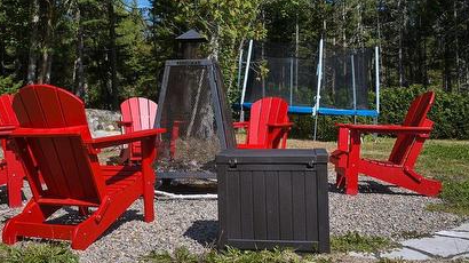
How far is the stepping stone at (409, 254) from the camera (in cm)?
279.9
